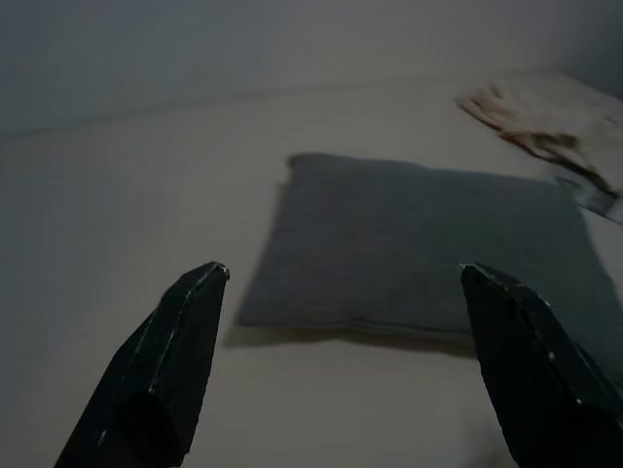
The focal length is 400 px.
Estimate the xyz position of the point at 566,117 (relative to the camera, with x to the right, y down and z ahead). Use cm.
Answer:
(48.0, -22.1, 75.4)

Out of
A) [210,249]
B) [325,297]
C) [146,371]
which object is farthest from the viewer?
[210,249]

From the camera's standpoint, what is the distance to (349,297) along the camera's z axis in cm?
37.1

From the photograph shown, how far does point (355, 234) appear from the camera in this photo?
1.345 ft

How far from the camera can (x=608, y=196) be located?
682mm

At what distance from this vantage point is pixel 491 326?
95 millimetres

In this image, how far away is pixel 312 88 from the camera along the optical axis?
90.6 cm

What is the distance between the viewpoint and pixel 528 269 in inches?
15.58

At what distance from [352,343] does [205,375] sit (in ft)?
1.09

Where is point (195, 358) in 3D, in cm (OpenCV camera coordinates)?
(-2.6, 2.7, 8.6)

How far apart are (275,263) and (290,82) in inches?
23.68

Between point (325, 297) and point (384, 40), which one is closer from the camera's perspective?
point (325, 297)

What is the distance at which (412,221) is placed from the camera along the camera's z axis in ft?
1.39

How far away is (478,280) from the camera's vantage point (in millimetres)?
102

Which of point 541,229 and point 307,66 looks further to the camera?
point 307,66

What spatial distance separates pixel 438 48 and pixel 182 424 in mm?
1032

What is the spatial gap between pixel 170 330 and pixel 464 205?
43.2 cm

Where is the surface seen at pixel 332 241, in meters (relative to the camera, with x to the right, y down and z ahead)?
(0.018, 0.008, 0.408)

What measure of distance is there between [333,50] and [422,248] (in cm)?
62.7

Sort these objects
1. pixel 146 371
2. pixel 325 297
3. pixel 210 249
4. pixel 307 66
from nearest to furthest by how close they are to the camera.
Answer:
pixel 146 371 → pixel 325 297 → pixel 210 249 → pixel 307 66

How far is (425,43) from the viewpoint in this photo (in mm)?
917

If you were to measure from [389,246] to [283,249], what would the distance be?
0.11m
